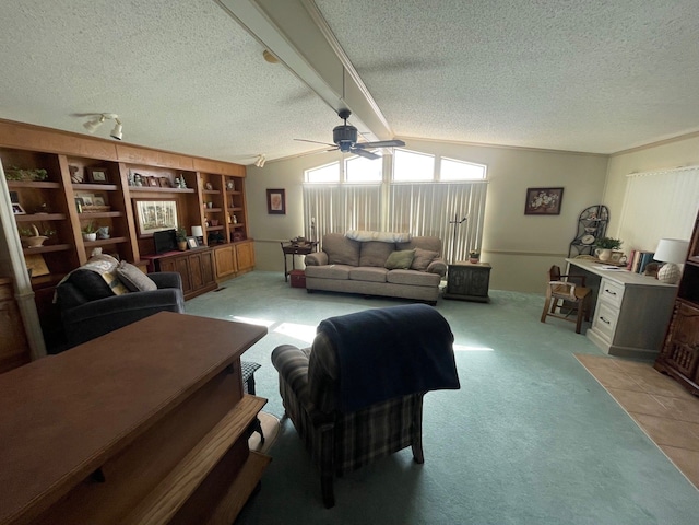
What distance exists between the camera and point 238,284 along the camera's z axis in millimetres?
5277

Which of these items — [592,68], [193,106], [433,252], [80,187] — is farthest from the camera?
[433,252]

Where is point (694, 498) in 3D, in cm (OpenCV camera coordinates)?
(180, 123, 151)

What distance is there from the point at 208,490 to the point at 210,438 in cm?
27

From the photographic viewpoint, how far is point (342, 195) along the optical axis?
5.59 metres

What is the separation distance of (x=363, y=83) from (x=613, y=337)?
354 cm

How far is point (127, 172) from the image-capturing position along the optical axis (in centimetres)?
388

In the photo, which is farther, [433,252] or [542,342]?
[433,252]

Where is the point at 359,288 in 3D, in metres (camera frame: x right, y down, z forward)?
(0.16, 0.40, 4.56)

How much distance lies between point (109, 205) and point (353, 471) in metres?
4.37

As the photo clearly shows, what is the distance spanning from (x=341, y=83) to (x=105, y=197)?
3.47m

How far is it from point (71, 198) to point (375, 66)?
3483 millimetres

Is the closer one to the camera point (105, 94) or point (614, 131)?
point (105, 94)

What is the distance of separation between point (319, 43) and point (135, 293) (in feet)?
9.00

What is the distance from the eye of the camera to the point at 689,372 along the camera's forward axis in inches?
91.3

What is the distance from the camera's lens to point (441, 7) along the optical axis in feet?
5.20

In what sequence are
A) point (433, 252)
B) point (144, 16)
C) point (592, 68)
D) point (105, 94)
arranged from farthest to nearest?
1. point (433, 252)
2. point (105, 94)
3. point (592, 68)
4. point (144, 16)

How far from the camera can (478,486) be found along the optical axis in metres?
1.58

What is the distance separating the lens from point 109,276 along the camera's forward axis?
2959mm

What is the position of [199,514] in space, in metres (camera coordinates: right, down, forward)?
(-0.58, 0.97, 1.12)

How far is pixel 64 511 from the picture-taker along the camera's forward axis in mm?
684

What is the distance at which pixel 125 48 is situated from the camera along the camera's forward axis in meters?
1.82

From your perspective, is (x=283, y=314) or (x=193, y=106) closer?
(x=193, y=106)
